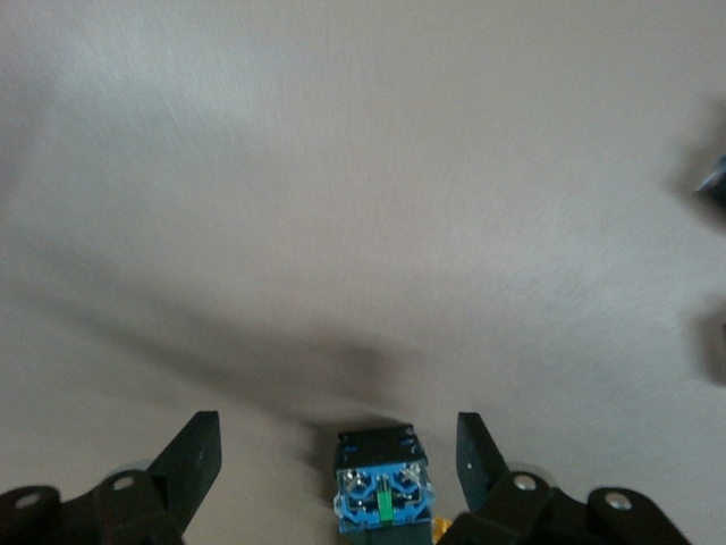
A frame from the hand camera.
What distance is pixel x=653, y=410 from the camera at?
Options: 19.0 cm | 70.8 cm | 9.9 cm | 36.7 cm
19.0 cm
How far is pixel x=183, y=190 from where the picture was taken?
Options: 16.7 cm | 35.3 cm
16.7 cm
How far into the scene is pixel x=658, y=114, counting from the camera?
Options: 7.9 cm | 3.6 cm | 37.4 cm | 17.2 cm
17.2 cm
am i right that pixel x=404, y=40 is further from camera than pixel x=590, y=420
Options: Yes | No
No
